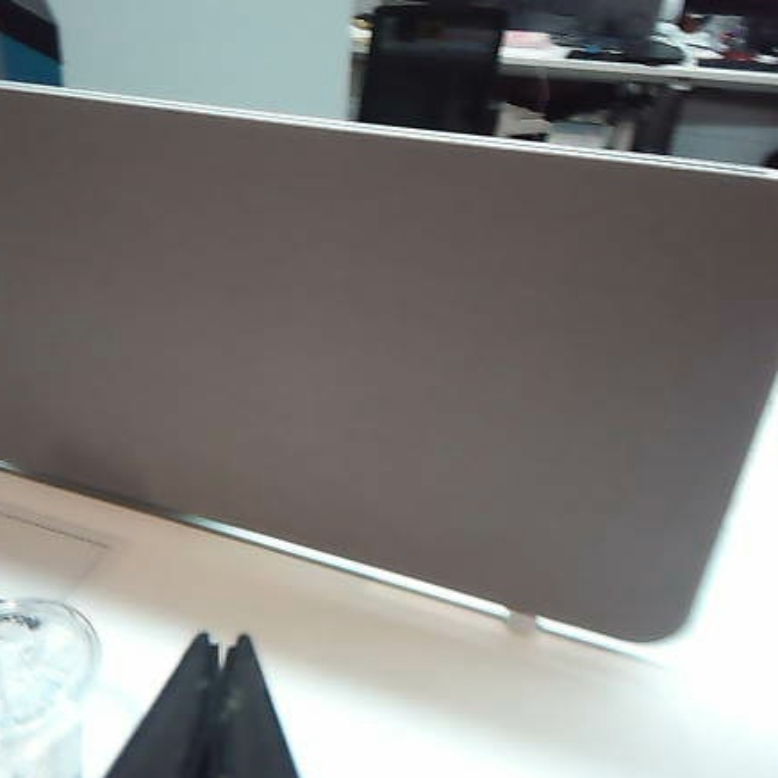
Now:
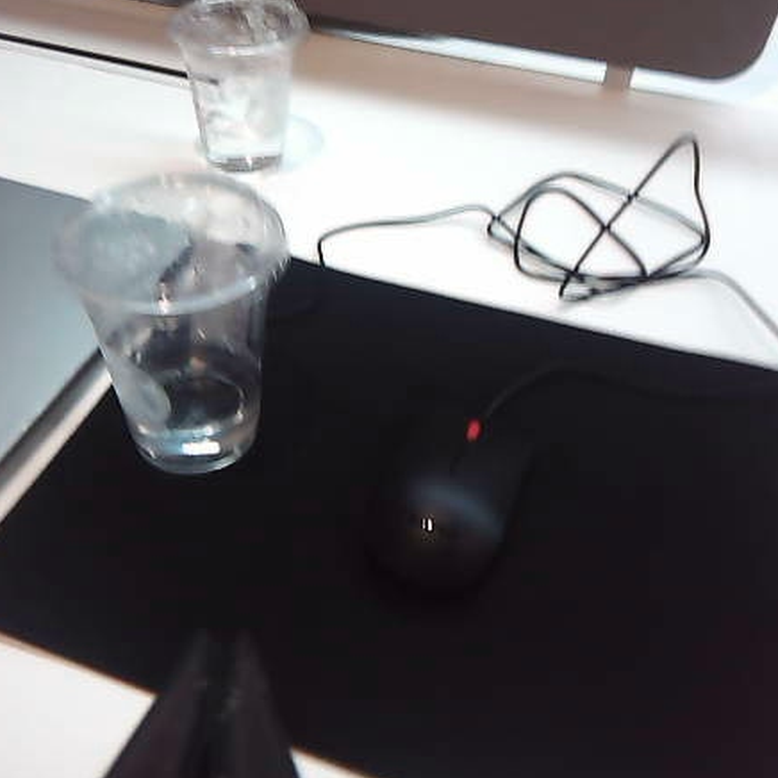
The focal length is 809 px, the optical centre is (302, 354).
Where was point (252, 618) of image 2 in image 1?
out of view
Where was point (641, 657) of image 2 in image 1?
out of view
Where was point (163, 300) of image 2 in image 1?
out of view
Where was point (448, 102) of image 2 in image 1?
[318, 659]
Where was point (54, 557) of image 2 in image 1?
out of view
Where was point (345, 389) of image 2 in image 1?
out of view
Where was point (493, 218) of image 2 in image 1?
out of view
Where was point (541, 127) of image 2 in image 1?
[430, 712]
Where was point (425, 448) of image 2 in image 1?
out of view
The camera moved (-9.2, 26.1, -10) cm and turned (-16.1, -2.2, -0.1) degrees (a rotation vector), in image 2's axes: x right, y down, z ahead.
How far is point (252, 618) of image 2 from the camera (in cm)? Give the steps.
Same point in image 1: out of view, so can't triangulate
Depth ≈ 34.3 cm
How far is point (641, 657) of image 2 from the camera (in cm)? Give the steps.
Same point in image 1: out of view, so can't triangulate
Depth ≈ 33.1 cm
